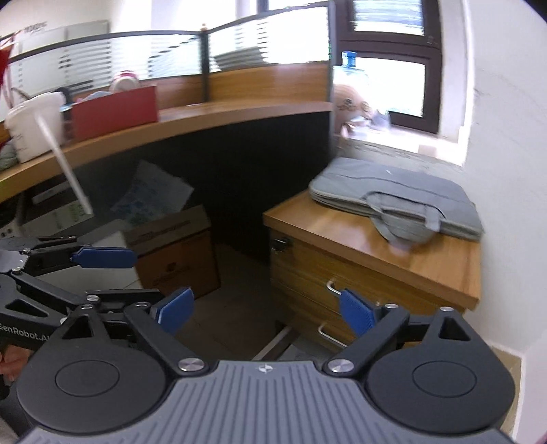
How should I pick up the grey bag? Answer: Grip its strap or a fabric edge.
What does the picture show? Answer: A black gripper with blue parts is in a room with a long raised wooden counter, a low wooden drawer unit holding a grey bag, and a window behind.
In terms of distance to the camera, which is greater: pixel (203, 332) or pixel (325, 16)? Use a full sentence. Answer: Comparing pixel (203, 332) with pixel (325, 16), the object at greater depth is pixel (203, 332).
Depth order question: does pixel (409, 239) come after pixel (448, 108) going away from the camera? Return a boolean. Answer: false
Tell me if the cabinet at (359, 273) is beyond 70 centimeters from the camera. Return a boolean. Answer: false
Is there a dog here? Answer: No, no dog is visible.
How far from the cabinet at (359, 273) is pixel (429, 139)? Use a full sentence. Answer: The real-world distance between pixel (429, 139) and the cabinet at (359, 273) is approximately 87.9 centimeters.
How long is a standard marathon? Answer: A standard marathon is about 42.2 kilometres long.
